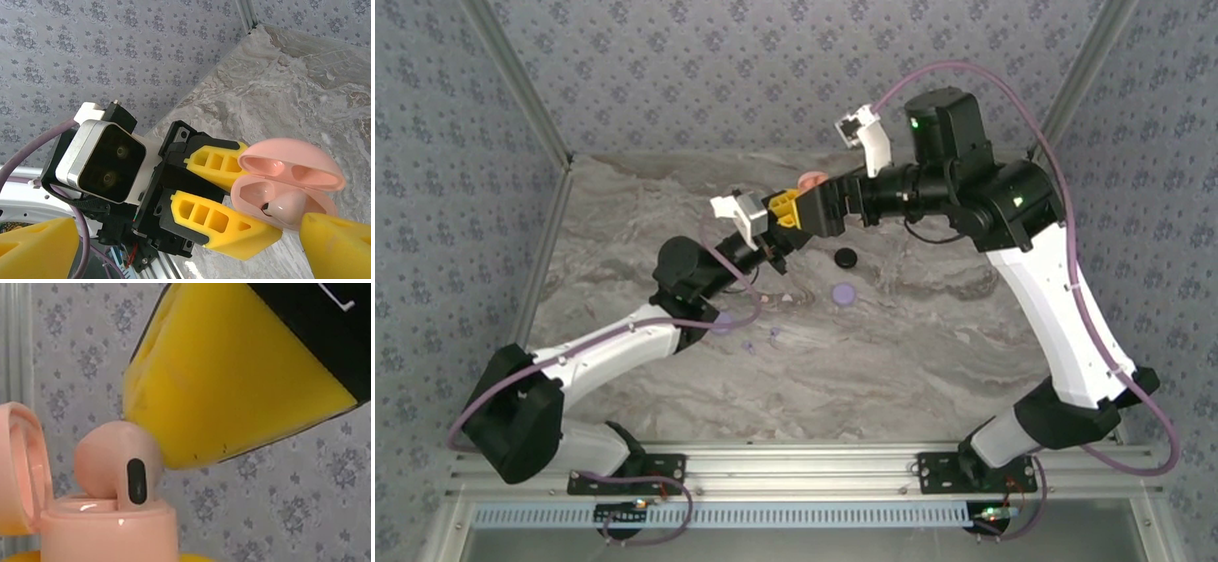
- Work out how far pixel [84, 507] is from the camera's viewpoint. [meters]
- About 0.08 m.
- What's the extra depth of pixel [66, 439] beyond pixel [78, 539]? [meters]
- The gap is 0.73 m.
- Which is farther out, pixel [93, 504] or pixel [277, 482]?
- Pixel [277, 482], it's more distant.
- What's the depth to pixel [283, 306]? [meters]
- About 0.14 m from the camera.
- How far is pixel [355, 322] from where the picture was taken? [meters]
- That's 0.15 m.
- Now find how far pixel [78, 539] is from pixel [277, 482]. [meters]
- I'd say 0.65 m.
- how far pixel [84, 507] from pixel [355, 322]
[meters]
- roughly 0.10 m
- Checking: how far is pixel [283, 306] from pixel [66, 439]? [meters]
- I'd say 0.69 m.
